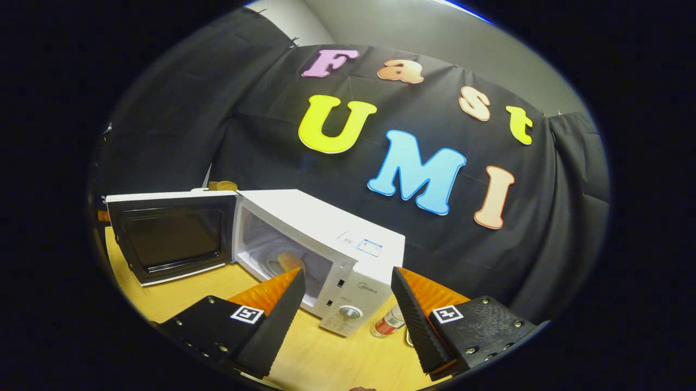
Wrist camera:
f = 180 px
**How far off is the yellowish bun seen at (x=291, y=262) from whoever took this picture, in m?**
About 0.44 m

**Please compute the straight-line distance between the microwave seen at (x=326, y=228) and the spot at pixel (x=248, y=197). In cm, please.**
About 21 cm

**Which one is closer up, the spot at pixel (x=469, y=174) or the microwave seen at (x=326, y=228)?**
The microwave seen at (x=326, y=228)

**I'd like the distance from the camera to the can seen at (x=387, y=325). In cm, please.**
About 28 cm

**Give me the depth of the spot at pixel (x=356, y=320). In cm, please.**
About 24 cm

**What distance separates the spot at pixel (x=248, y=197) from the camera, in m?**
About 0.37 m

